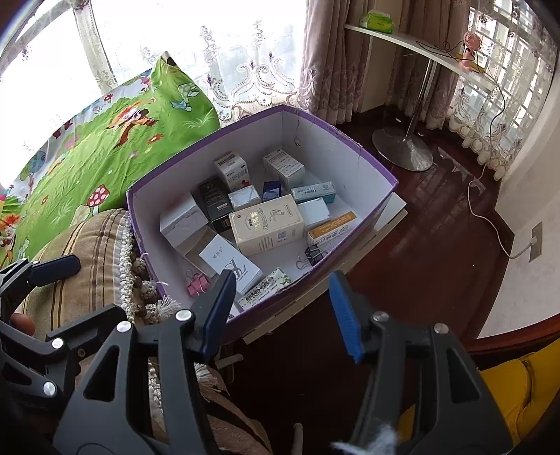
Q: Give me the direct distance from the spot near (x=198, y=284) to the large cream carton near (x=268, y=224). Spell it out.
A: five inches
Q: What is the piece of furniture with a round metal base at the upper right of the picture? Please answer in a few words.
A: A pedestal table
Q: ok so the large cream carton near (x=268, y=224) and the side table near (x=403, y=151), which one is further away from the camera in this shot
A: the side table
Q: Which is nearest the camera out of the spot at pixel (x=428, y=154) and the spot at pixel (x=441, y=282)?
A: the spot at pixel (x=441, y=282)
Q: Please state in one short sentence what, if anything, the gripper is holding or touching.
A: The gripper is not holding anything.
Q: Please tell me the depth of the spot near (x=198, y=284) as seen from the camera. Spell it out.
A: eleven inches
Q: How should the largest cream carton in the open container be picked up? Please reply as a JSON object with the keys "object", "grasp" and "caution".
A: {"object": "largest cream carton", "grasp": "Grip it across its narrower dimension, with one finger on each opposing side, and lift straight up.", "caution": "Use moderate force to avoid crushing the cardboard, and avoid disturbing the neighbouring boxes."}
